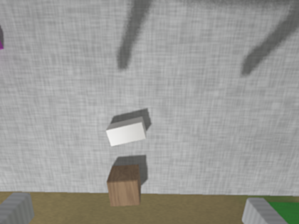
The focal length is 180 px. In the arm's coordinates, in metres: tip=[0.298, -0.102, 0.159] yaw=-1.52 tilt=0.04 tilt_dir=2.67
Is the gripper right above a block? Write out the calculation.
Block: at (126, 131)
Going straight down, the gripper lands at: (143, 131)
Offset right in the picture: about -0.019 m
Offset up in the picture: about -0.001 m
Picture right, in the arm's axes = (cos(yaw), sin(yaw)) = (cos(-1.52), sin(-1.52)) = (0.051, -0.999)
Picture up, in the arm's axes = (-sin(yaw), cos(yaw)) = (0.999, 0.051)
Move = offset right * picture right + offset up * picture up = -0.019 * (0.051, -0.999) + (-0.001) * (0.999, 0.051) = (-0.002, 0.019) m
Target = tip + move = (0.298, -0.102) + (-0.002, 0.019) = (0.296, -0.083) m
Length of the move = sqrt((-0.002)^2 + 0.019^2) = 0.019 m
Lined up (within 0.02 m)? 0.019 < 0.02, so yes
